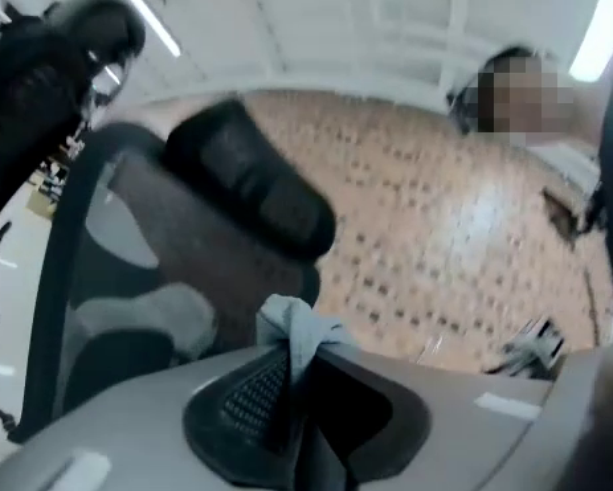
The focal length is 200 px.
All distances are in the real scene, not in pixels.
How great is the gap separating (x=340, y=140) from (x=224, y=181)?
1189 millimetres

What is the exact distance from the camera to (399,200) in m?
1.025

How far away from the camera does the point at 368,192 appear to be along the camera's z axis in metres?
1.084

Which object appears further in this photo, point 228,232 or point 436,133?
point 436,133

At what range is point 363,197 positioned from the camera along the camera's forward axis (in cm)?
108.0

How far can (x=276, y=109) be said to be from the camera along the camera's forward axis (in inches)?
62.14

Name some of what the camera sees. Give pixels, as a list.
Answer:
- garment (295, 324)

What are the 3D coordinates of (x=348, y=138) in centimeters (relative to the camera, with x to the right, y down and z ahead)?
(29.1, -72.7, 125.4)

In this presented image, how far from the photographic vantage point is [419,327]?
799mm

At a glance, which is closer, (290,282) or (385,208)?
(290,282)

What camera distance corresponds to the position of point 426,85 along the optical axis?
1302mm

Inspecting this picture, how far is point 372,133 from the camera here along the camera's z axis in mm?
1227

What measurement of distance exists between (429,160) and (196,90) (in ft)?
11.012

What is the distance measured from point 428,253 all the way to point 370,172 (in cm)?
56.5

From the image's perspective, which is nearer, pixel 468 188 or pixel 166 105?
pixel 468 188

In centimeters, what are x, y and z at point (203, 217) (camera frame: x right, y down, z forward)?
(-17.1, -4.7, 30.7)

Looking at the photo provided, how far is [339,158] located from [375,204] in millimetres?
406

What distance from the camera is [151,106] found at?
9.502 ft
